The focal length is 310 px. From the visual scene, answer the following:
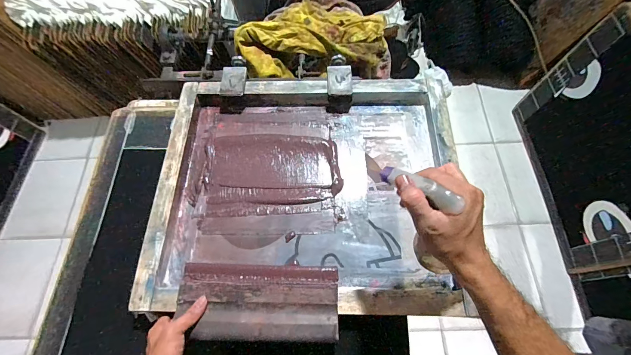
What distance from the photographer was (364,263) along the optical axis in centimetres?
54.4

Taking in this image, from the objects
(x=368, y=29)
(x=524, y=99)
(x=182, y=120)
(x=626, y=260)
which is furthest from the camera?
(x=524, y=99)

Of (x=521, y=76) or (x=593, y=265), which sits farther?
(x=521, y=76)

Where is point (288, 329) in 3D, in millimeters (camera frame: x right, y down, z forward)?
(-41, 227, 458)

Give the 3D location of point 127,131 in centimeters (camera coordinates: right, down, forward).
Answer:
(-41.4, -10.2, 67.7)

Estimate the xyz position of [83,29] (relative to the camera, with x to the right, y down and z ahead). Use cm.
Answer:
(-83.8, -53.2, 111.0)

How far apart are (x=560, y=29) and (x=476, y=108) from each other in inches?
18.63

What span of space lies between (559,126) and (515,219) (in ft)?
1.36

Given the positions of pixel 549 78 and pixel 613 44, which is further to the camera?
pixel 549 78

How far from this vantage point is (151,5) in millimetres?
1109

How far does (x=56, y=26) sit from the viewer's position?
1.11 meters

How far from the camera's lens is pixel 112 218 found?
611 mm

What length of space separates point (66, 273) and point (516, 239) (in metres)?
1.47

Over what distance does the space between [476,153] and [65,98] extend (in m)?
2.03

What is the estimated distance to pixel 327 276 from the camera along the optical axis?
1.599 ft

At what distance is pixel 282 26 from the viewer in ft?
2.32

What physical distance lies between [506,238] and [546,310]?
29.1 cm

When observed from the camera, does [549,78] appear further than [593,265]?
Yes

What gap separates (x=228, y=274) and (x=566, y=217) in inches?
52.14

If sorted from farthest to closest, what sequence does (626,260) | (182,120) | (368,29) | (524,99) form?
(524,99)
(626,260)
(368,29)
(182,120)

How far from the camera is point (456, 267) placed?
323 mm

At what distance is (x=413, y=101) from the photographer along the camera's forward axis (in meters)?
0.69

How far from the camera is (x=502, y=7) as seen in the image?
1416 millimetres
